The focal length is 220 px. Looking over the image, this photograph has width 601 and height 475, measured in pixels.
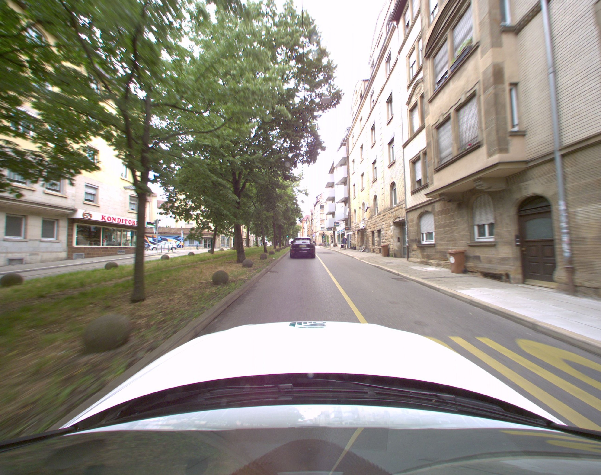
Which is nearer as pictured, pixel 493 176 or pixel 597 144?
pixel 597 144

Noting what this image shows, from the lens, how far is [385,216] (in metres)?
18.1

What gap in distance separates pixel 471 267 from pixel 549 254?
267cm

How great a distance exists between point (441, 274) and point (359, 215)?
18770 millimetres

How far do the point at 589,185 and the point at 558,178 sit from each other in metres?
0.63

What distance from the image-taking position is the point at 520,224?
694cm

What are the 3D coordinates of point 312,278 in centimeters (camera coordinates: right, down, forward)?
(29, 159, 859)

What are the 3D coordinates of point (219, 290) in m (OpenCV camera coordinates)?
(-2.25, 1.43, 5.95)

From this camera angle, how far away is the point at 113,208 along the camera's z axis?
2175 cm

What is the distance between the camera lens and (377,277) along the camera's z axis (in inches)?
348

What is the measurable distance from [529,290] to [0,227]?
84.2 ft

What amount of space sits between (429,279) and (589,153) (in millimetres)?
4798

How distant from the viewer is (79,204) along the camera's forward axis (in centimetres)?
1850

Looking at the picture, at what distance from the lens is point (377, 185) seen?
20191mm

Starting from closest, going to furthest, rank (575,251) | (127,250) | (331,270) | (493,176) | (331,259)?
1. (575,251)
2. (493,176)
3. (331,270)
4. (331,259)
5. (127,250)

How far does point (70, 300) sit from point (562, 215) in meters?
11.9

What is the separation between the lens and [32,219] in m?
15.3

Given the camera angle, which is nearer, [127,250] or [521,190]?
[521,190]

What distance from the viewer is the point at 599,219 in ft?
16.1

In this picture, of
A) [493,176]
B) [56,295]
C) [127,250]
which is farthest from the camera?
[127,250]

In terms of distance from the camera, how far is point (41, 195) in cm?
1522

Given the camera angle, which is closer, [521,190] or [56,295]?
[56,295]

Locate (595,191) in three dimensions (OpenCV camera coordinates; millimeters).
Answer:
(6426, -970, 4978)
